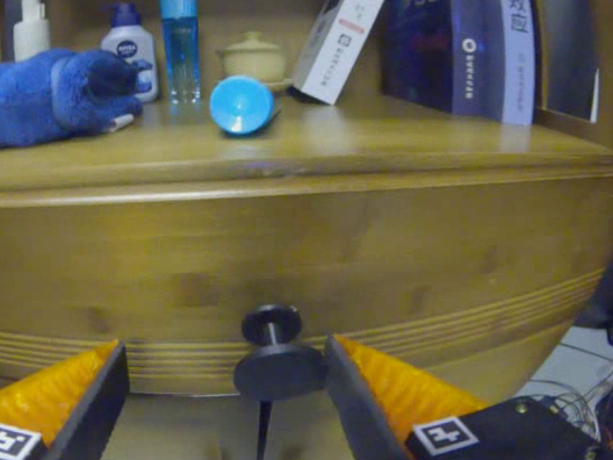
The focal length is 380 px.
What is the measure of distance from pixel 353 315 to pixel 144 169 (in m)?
0.121

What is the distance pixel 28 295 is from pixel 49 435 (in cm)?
9.2

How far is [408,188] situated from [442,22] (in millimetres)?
245

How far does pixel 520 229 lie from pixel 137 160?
0.638 ft

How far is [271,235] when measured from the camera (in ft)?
0.493

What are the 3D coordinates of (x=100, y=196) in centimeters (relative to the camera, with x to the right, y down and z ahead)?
(-7.8, -1.4, 13.0)

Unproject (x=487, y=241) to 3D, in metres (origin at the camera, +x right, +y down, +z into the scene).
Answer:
(0.094, 0.008, 0.180)

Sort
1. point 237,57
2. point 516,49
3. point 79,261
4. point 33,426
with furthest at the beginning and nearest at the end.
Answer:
point 237,57, point 516,49, point 79,261, point 33,426

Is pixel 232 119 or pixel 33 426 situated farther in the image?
pixel 232 119

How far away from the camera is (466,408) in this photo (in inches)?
3.77

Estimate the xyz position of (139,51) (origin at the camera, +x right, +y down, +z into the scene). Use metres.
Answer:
(-0.172, -0.222, 0.339)

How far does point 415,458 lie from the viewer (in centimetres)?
7.4

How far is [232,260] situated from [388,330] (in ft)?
0.306

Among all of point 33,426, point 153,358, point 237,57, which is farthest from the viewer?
point 237,57

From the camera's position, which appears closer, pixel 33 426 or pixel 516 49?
pixel 33 426

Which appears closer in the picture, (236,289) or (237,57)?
(236,289)

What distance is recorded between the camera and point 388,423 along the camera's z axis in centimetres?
9.3

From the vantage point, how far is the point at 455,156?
174 mm

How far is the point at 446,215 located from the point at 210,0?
42.7 centimetres

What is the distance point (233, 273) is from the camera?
153 millimetres

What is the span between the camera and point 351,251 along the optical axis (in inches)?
6.39

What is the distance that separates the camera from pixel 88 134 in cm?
19.9

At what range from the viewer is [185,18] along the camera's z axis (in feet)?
1.050
